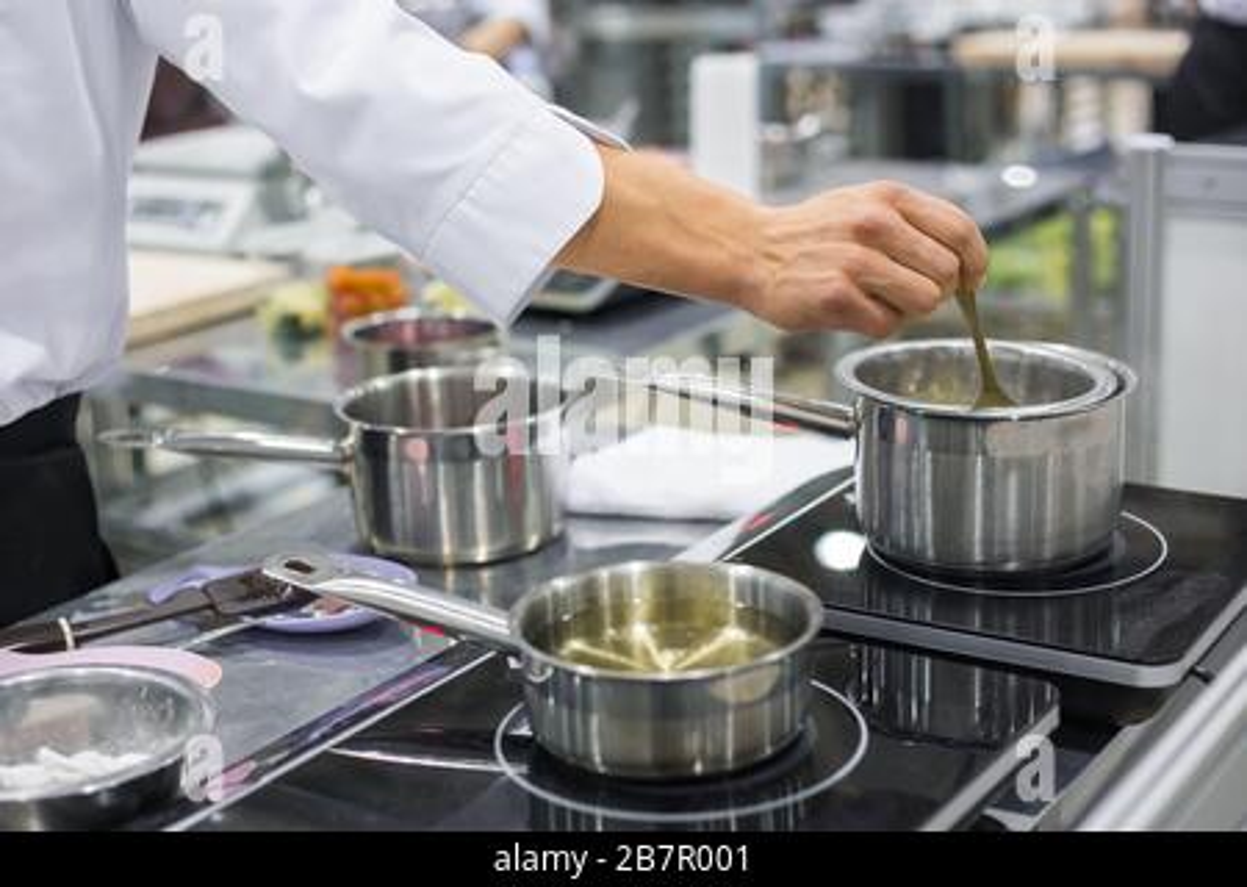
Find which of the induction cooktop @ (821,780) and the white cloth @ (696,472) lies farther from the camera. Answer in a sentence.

Between the induction cooktop @ (821,780) and the white cloth @ (696,472), the more distant from the lens is the white cloth.

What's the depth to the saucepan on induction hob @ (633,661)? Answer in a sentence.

In this image, the depth of the saucepan on induction hob @ (633,661) is roughly 138 cm.

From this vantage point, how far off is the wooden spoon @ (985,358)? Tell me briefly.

The depth of the wooden spoon @ (985,358) is 159 cm.

